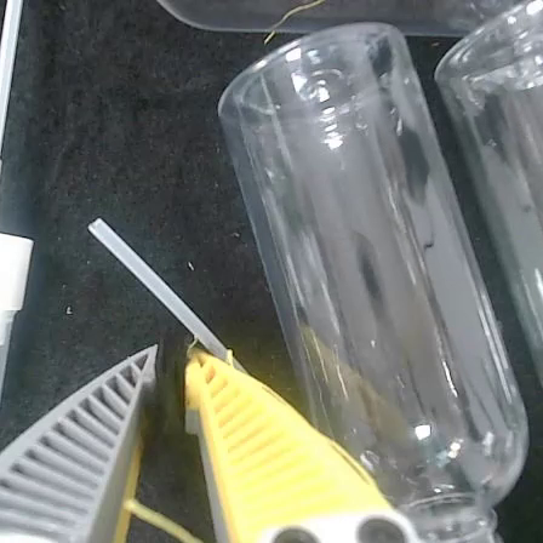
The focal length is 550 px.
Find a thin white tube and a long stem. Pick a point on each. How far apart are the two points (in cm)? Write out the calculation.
Thin white tube: at (142, 279), depth ≈ 14.3 cm
Long stem: at (1, 97), depth ≈ 14.9 cm
Difference in the image plane ≈ 6.2 cm
Depth difference = 14.9 − 14.3 = 0.6 cm
Total distance = √(difference in the image plane² + depth difference²) = √(6.2² + 0.6²) = 6.2 cm
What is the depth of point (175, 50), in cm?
15.1
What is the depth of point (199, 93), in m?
0.150
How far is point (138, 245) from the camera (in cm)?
14.5
